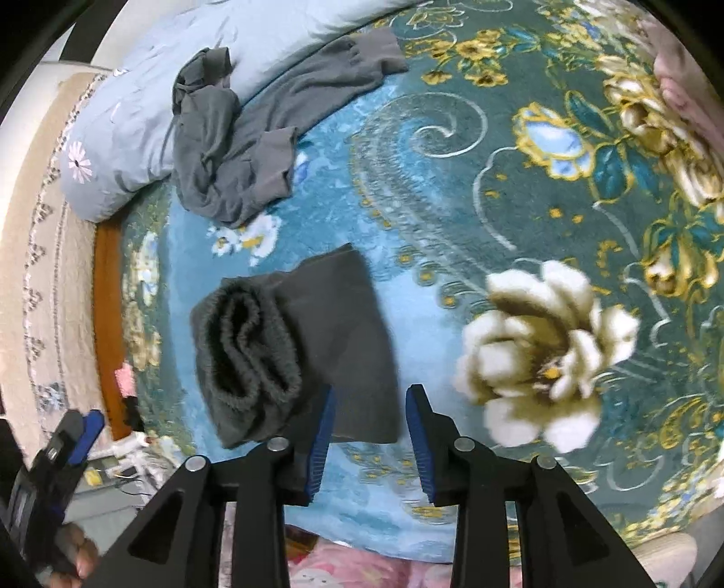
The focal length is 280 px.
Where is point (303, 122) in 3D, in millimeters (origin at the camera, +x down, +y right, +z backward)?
(-254, -82, -293)

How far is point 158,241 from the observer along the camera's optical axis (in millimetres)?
541

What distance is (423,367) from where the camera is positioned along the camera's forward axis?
9.59 inches

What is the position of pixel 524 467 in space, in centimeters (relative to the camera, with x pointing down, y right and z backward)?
(4.4, 4.6, -6.3)

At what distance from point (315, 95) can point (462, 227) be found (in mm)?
275

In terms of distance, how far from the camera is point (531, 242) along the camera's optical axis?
0.634ft

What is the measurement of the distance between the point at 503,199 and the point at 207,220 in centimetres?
45.8

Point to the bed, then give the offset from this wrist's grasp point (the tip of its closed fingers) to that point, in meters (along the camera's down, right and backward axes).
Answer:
(453, 191), offset (-0.149, 0.076, -0.093)

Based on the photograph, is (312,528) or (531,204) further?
(312,528)

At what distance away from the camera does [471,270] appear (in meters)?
0.22

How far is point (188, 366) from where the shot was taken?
46.2cm

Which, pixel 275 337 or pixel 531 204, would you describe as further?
pixel 275 337

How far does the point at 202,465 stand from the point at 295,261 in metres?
0.28

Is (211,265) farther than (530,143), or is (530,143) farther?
(211,265)

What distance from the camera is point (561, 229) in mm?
179

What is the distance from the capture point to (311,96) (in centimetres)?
28.6

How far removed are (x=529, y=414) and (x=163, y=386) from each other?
746mm

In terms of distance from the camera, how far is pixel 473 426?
222 millimetres
